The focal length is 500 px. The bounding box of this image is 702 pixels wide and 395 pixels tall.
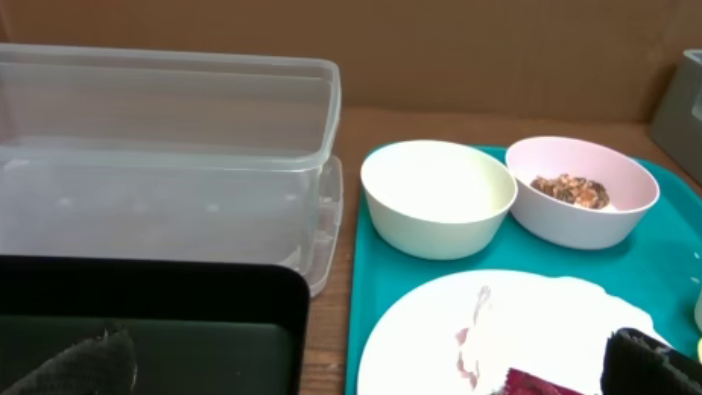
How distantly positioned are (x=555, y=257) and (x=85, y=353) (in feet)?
1.157

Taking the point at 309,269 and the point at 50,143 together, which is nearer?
the point at 309,269

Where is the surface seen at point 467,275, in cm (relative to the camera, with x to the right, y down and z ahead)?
(7.5, 5.0, 31.7)

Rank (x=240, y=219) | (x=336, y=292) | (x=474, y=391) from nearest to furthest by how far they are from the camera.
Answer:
1. (x=474, y=391)
2. (x=240, y=219)
3. (x=336, y=292)

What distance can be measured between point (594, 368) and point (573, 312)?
36 millimetres

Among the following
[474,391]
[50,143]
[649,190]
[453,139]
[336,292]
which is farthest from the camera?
[453,139]

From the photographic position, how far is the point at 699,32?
539 millimetres

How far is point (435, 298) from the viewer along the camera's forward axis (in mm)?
305

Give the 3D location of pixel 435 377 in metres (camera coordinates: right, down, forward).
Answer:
(0.047, 0.099, 0.275)

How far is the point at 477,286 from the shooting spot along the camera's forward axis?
31.6cm

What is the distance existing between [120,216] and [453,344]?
0.217 meters

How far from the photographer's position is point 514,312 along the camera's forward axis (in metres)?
0.312

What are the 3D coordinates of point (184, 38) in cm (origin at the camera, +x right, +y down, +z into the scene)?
(-19.8, -19.0, 58.6)

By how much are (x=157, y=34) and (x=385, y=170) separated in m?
0.361

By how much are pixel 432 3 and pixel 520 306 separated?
0.366m

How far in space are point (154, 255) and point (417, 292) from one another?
0.563 ft

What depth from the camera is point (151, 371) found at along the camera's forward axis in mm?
282

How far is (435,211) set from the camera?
40.4 cm

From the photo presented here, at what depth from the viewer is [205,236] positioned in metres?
0.319

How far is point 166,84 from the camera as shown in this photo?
1.437 ft

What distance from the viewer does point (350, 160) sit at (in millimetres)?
493

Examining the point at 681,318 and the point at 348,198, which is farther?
the point at 348,198

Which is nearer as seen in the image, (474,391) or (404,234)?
(474,391)
